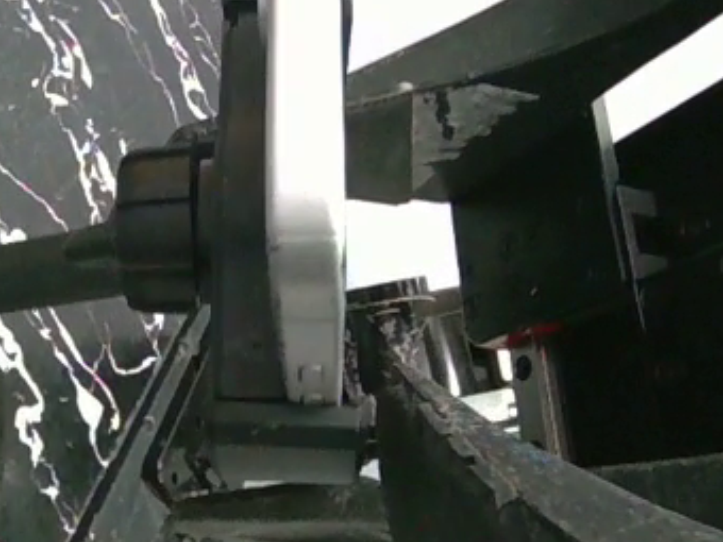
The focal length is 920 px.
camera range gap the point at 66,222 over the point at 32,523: 6.2 centimeters
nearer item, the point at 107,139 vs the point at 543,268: The point at 543,268
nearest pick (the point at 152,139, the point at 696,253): The point at 696,253
